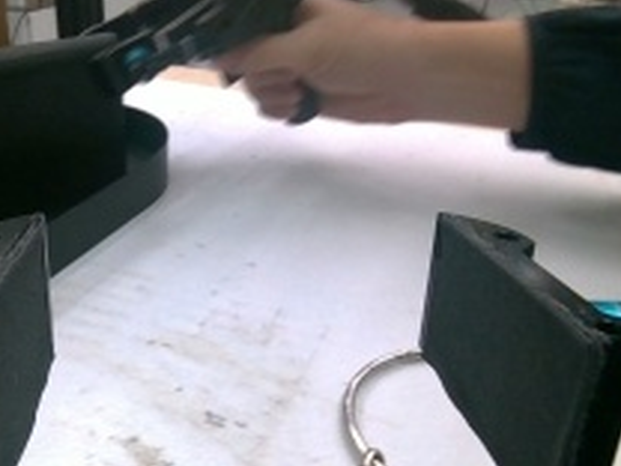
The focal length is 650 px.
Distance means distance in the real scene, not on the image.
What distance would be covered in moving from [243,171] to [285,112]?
50 millimetres

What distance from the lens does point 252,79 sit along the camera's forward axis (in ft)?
1.313

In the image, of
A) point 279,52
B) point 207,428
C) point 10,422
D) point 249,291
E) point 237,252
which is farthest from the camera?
point 279,52

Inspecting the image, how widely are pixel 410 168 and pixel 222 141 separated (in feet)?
0.443

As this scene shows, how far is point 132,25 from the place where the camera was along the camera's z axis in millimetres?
361

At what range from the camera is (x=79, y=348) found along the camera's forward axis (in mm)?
261

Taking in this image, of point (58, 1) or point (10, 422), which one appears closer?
point (10, 422)

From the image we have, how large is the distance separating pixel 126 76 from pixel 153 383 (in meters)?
0.179

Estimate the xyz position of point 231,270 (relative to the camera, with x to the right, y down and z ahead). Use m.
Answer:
(-0.040, 0.019, 0.327)

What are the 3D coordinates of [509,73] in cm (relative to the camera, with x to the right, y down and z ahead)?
(10.8, -8.9, 39.2)

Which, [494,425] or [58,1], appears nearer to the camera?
[494,425]

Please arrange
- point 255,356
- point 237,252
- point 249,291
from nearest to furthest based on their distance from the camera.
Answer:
point 255,356 < point 249,291 < point 237,252

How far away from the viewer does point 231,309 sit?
29.8cm

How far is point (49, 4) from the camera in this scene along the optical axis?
207.0cm

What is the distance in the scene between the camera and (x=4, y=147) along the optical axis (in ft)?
1.054

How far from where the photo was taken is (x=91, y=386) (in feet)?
0.794

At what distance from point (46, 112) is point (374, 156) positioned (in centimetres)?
23.4

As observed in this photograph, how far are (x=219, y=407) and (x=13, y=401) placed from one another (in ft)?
0.550

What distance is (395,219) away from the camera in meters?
0.395

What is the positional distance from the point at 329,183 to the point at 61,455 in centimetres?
26.2

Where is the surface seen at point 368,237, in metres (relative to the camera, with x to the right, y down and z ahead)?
(0.030, 0.003, 0.372)

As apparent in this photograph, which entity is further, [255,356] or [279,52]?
[279,52]

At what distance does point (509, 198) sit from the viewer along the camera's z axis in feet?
1.422
